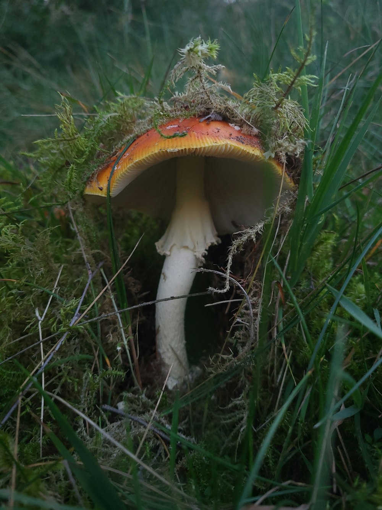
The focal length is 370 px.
Prompt: What's the distance from my viewpoint to the point at (346, 227)?
Response: 23.5 cm.

Prompt: What's the camera depth reading for the mushroom?
Response: 20.1 cm.

Prompt: The thin twig @ (41, 344) is how far from the camera?
Response: 16.9 cm.

Prompt: Depth reading at the green grass blade @ (114, 244)?
Response: 18.1 cm.

Prompt: Depth reading at the point at (343, 226)?
Response: 23.6 cm.

Prompt: Estimate depth: the point at (190, 172).
Response: 19.5 cm.

Prompt: What is the true 3D distance from the mushroom @ (190, 205) to the thin twig @ (41, 344)?
Response: 10.3 cm.

